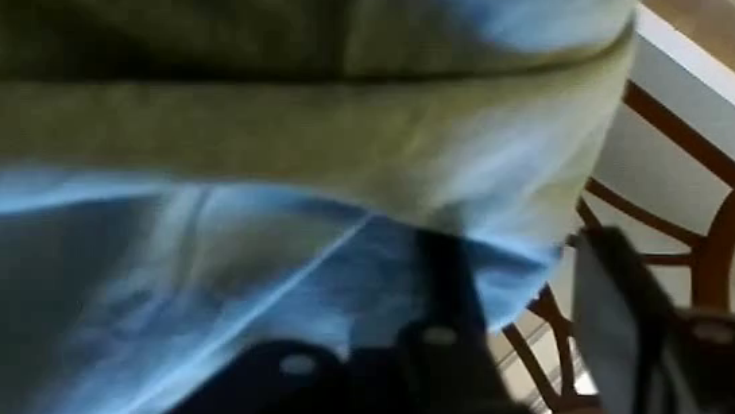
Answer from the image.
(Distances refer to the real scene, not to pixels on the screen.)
(1) Give an estimate of the distance between point [345, 31] and point [64, 233].
Solution: 4.9 centimetres
(2) Estimate the camera's range to point [204, 290].
Solution: 13.9 centimetres
(3) What's the z-distance of point [76, 293] from the camera?
Solution: 13.8 centimetres
(4) distance camera point [468, 374]
Solution: 12.0 centimetres
(5) Point [728, 165]: how much farther than point [64, 233]?
Solution: 92.5 centimetres
(6) What distance is point [345, 31] from the camera at?
Solution: 12.1 centimetres
(7) is point [267, 378] closer than 30 centimetres to the camera
Solution: yes
